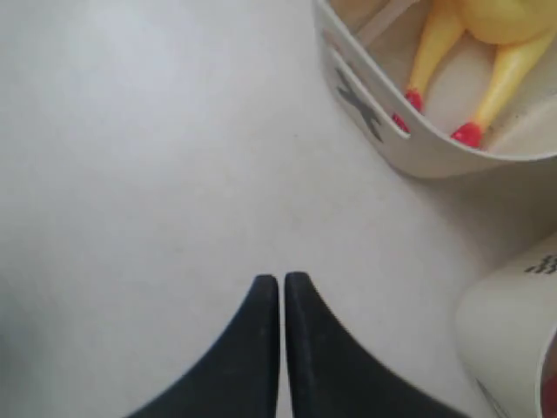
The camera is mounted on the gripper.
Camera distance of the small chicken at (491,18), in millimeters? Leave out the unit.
301
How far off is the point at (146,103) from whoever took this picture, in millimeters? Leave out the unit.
375
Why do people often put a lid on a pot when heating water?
A lid keeps the heat in, so the water boils sooner.
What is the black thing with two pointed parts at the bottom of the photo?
A robot gripper
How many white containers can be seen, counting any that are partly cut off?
There are two white containers.
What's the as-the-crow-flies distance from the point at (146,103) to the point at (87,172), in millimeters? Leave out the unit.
79
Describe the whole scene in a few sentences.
A black two-fingered gripper points over a plain, pale surface that is mostly empty. At the upper right, a white container with a dark X-shaped mark holds a yellow toy with red-tipped legs. Another white container is partly visible at the right edge, with something red inside.
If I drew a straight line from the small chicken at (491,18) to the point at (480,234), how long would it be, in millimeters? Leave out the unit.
157
